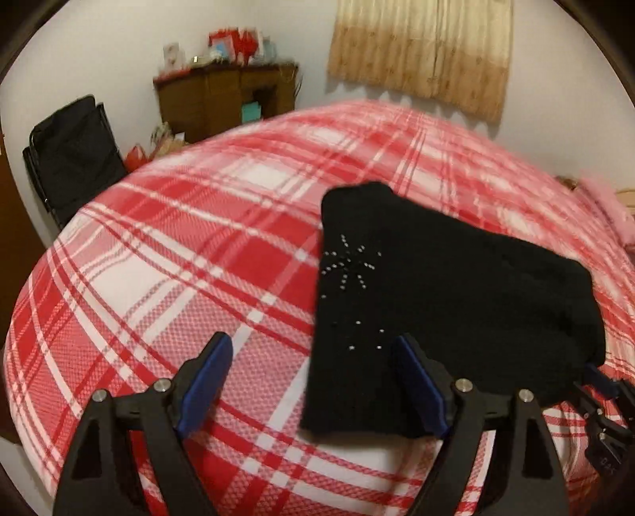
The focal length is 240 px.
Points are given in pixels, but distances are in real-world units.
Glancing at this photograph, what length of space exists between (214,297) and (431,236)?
13.4 centimetres

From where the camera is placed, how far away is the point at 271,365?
0.094 m

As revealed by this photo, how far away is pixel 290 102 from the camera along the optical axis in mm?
1972

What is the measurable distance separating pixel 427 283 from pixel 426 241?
0.105 feet

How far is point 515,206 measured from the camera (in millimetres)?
294

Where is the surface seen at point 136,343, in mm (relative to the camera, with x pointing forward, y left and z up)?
(83, 83, -38)

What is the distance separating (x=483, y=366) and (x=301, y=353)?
0.308 feet

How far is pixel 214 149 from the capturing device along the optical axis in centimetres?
25.0

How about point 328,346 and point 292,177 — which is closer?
point 328,346

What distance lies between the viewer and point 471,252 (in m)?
0.144

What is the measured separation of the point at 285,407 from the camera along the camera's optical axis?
0.082m

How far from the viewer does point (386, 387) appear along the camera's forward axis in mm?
88

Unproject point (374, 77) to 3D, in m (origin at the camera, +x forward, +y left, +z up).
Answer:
(1.612, -0.493, 1.538)

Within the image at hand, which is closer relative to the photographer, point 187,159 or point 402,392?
point 402,392

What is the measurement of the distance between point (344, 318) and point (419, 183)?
0.225 m

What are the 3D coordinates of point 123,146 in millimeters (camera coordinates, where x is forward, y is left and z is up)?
(1197, 1383, 833)

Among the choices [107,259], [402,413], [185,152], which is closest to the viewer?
[402,413]

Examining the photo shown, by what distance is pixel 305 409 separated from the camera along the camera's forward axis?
0.080 m

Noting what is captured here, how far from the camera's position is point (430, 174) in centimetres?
30.0

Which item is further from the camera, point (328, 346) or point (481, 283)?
point (481, 283)

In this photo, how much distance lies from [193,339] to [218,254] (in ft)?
0.175

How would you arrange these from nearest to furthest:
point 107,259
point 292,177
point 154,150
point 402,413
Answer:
point 402,413
point 107,259
point 292,177
point 154,150

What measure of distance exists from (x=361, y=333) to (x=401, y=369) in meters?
0.025
